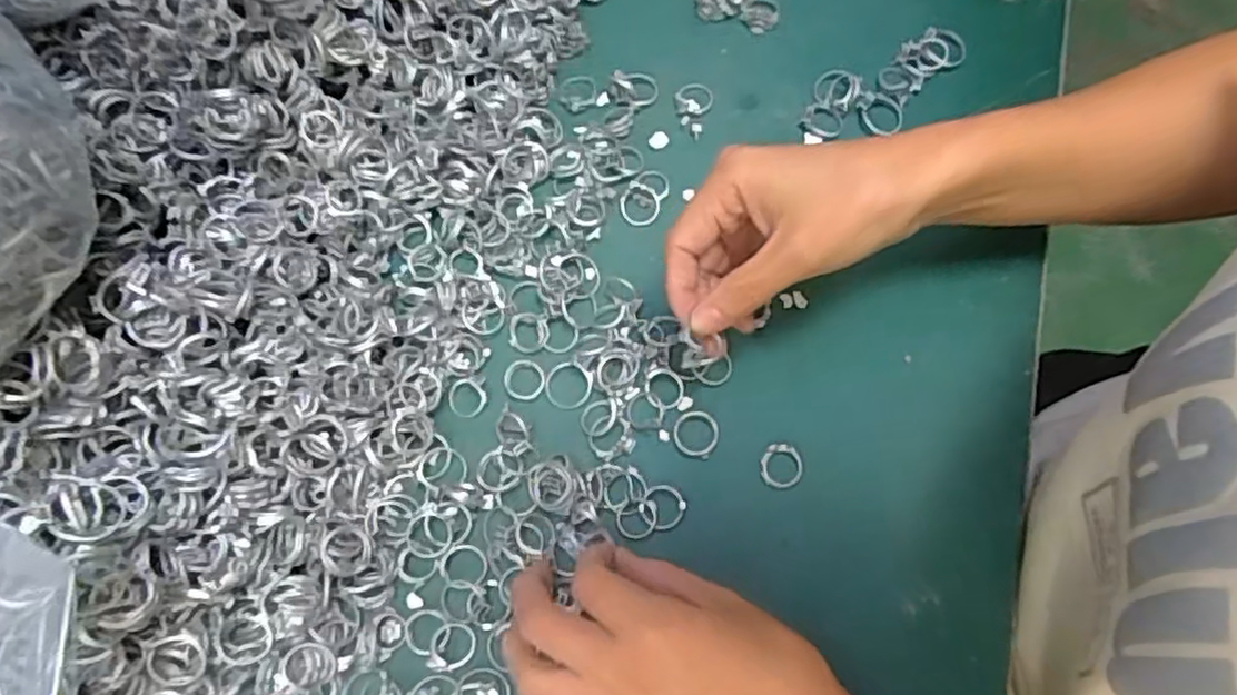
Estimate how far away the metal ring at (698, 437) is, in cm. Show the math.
Opposite edges: (695, 410), (695, 458)
Actual span ≈ 2.3 cm
Apparent span = 458 - 410 = 48 px
Focal length ≈ 760 px
Distance from the camera = focal length * actual span / apparent span = 760 * 2.3 / 48 = 36.4 cm
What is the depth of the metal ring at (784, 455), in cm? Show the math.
Opposite edges: (781, 442), (781, 490)
Actual span ≈ 2.3 cm
Apparent span = 490 - 442 = 48 px
Distance from the camera = focal length * actual span / apparent span = 760 * 2.3 / 48 = 36.4 cm
